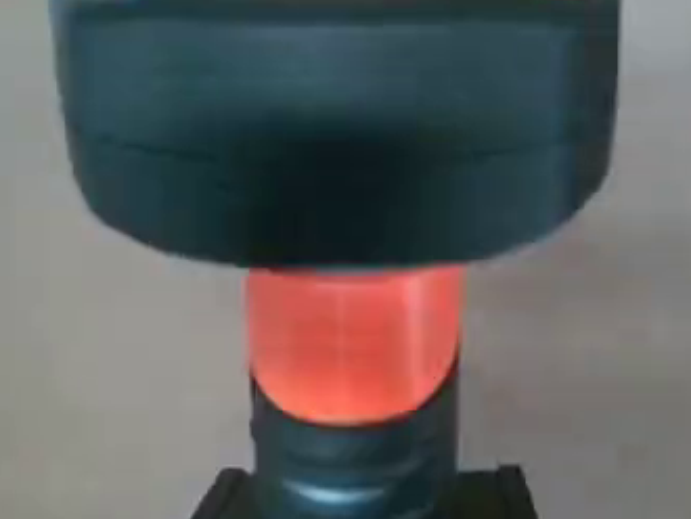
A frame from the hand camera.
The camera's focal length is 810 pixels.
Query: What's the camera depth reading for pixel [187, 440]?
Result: 32.4 centimeters.
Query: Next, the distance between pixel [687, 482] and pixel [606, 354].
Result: 5.9 centimeters.
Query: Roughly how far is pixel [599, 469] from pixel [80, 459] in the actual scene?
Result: 20.4 centimeters.
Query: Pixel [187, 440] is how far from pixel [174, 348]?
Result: 3.7 centimeters.
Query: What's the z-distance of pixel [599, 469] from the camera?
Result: 29.8 centimeters.
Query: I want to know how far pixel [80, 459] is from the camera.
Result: 33.3 centimeters.
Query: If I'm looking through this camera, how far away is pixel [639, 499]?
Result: 29.7 centimeters.
